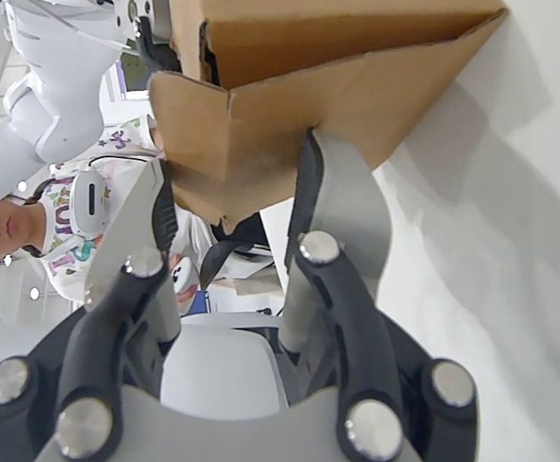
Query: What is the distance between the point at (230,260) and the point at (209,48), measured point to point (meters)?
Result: About 0.803 m.
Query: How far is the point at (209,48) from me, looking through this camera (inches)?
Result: About 3.3 in.
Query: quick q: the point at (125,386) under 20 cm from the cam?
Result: Yep.
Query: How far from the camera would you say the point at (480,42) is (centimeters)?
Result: About 10.1 cm.
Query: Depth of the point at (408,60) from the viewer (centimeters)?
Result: About 9.7 cm.
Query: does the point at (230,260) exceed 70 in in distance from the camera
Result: Nope.
